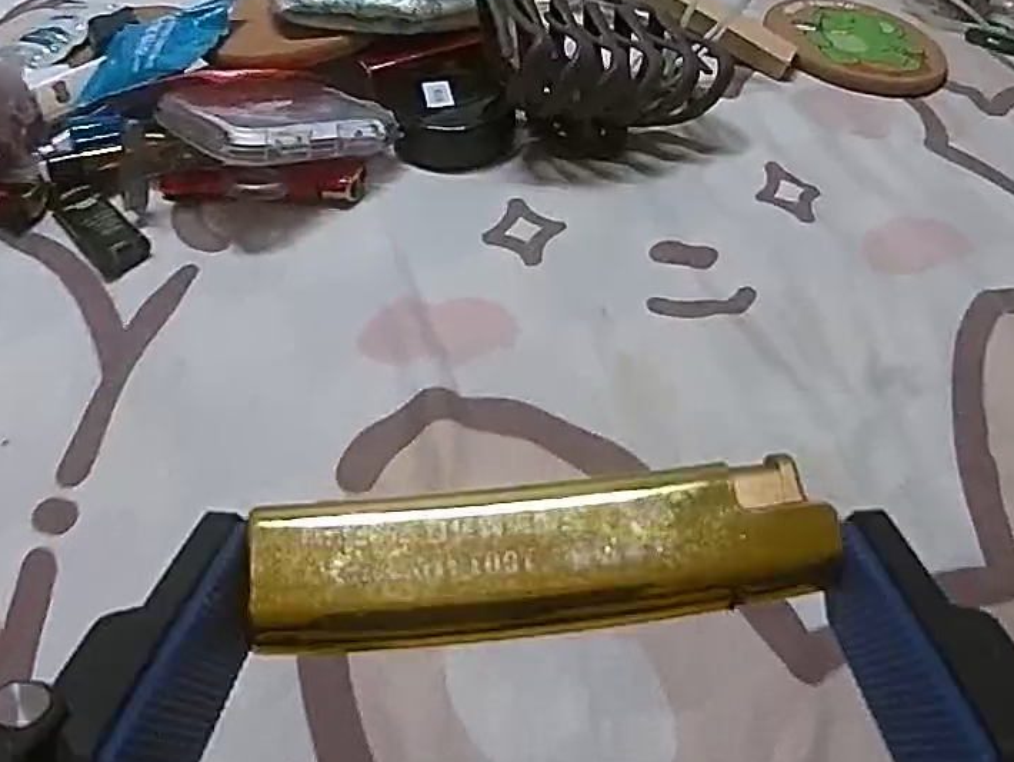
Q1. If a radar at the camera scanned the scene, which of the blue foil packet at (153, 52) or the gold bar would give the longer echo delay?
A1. the blue foil packet

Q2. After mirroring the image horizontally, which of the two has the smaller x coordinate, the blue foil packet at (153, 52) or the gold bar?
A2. the gold bar

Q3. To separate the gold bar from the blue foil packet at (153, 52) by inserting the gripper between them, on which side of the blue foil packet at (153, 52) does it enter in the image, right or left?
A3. right

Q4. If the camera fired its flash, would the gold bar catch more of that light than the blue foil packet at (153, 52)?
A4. yes

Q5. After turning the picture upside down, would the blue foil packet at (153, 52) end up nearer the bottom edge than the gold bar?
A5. yes

